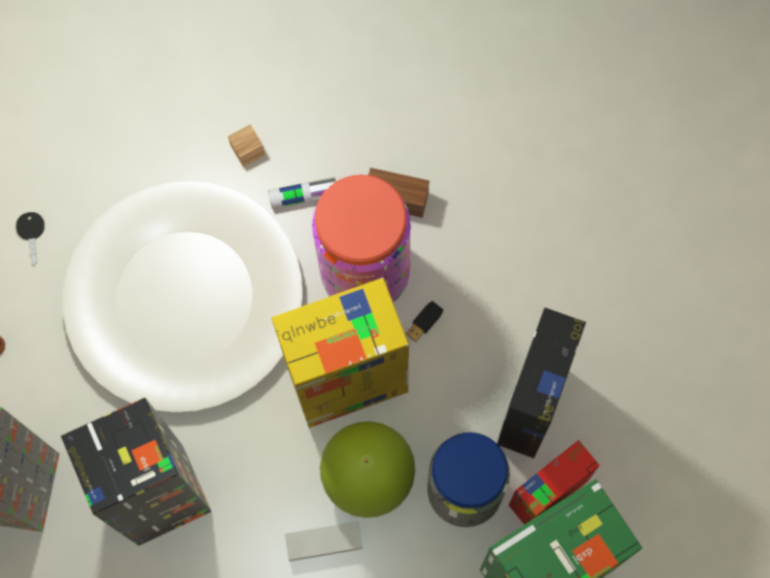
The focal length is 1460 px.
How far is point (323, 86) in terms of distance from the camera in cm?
142.8

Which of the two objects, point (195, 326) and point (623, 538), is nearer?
point (623, 538)

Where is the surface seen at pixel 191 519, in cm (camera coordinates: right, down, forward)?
(-17.2, 20.5, 129.9)

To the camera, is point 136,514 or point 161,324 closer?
point 136,514

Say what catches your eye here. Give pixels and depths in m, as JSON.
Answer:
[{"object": "box", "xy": [345, 352], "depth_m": 1.171}]

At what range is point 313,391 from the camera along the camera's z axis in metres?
1.205

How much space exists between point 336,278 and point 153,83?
30.7 centimetres

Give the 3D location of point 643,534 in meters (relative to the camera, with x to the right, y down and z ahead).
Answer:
(0.229, 0.217, 1.300)

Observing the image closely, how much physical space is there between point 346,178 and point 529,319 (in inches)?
9.38

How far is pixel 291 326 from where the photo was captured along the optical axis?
3.865 ft

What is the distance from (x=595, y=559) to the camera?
112.7 centimetres

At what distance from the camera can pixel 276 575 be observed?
1.293m

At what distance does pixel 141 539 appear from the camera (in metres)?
1.281

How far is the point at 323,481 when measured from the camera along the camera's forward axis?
126.5 cm

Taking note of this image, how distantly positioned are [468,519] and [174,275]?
1.184 feet

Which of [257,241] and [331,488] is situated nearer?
[331,488]

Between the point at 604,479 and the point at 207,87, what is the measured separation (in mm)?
535

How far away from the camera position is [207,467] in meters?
1.322
